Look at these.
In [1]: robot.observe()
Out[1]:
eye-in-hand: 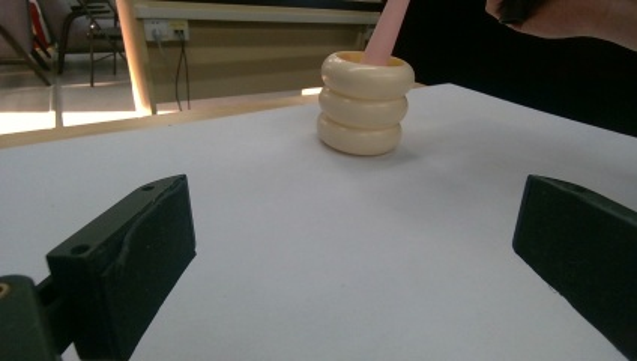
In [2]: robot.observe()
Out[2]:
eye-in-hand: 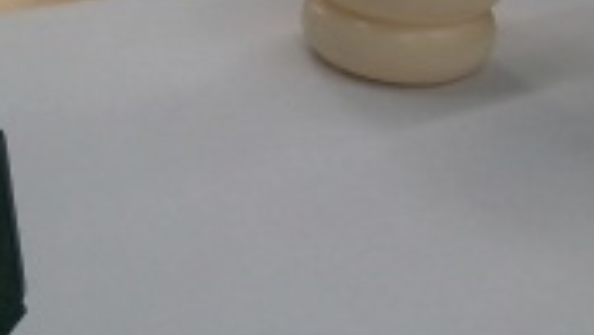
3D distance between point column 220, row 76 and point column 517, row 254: 7 inches
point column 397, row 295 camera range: 10 inches
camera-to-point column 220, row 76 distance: 15 inches
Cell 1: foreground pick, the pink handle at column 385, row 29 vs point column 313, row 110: the pink handle at column 385, row 29
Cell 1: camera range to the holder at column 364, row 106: 14 inches
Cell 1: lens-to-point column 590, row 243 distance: 3 inches
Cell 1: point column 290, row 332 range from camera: 7 inches
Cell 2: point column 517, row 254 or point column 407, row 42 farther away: point column 407, row 42
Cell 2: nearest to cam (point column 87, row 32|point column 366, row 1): point column 366, row 1
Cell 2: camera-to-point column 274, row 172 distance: 12 inches
